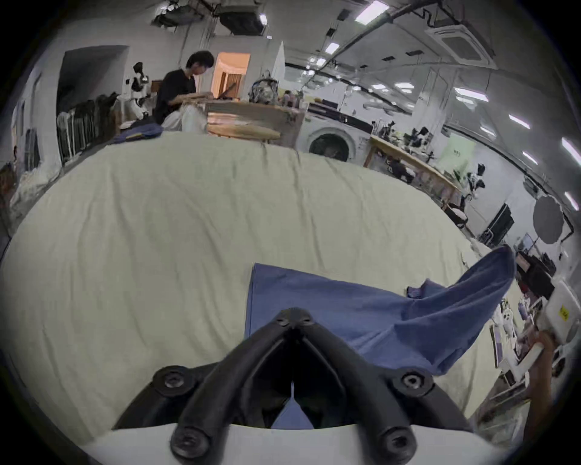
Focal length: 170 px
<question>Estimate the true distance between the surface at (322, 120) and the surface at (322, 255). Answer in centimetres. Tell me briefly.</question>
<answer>approx 123.7 cm</answer>
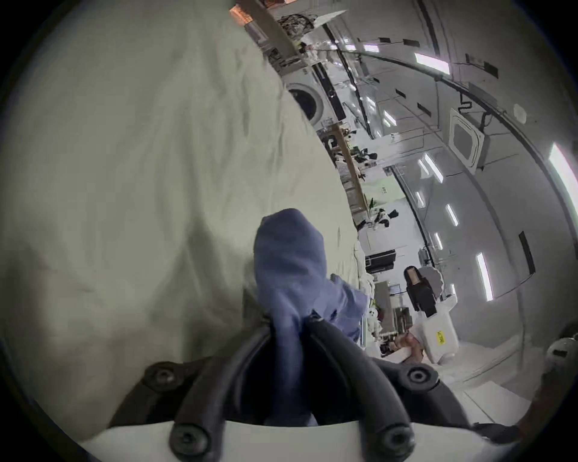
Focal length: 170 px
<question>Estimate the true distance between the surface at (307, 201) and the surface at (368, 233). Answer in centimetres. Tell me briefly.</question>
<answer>approx 510.0 cm</answer>
